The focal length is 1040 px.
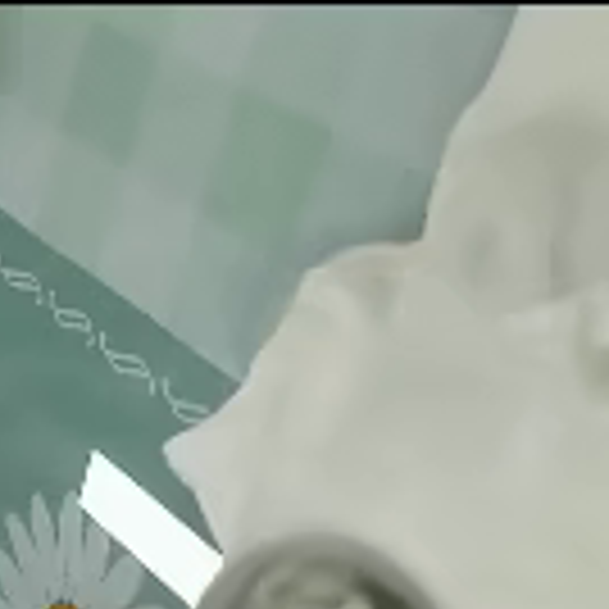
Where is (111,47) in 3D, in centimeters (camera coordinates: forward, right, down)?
(37.4, -6.8, -8.9)

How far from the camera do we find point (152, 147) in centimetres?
36.0

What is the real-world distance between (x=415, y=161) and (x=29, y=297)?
18.5cm

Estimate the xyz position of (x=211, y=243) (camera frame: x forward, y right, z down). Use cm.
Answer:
(34.1, -3.0, -2.0)

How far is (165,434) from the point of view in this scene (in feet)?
1.161

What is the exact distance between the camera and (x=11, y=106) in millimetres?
417

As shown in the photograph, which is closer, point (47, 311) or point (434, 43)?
point (434, 43)

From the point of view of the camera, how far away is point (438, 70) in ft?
0.940

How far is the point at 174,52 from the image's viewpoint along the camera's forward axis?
35.2 centimetres

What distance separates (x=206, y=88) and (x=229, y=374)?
0.299ft

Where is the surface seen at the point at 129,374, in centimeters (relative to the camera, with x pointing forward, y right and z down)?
(36.8, -6.2, 2.5)

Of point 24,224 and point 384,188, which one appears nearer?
point 384,188

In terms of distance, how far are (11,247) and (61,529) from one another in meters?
0.116

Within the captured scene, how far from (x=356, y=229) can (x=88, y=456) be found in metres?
0.147

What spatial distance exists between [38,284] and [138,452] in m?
0.086

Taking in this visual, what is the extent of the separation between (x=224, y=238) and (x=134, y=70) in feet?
0.241

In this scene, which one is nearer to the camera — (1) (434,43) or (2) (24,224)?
(1) (434,43)

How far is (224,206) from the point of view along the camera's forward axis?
13.24 inches

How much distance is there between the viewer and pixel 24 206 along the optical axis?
1.346 ft

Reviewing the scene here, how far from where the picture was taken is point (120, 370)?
372mm

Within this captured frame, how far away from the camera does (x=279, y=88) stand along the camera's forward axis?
322mm
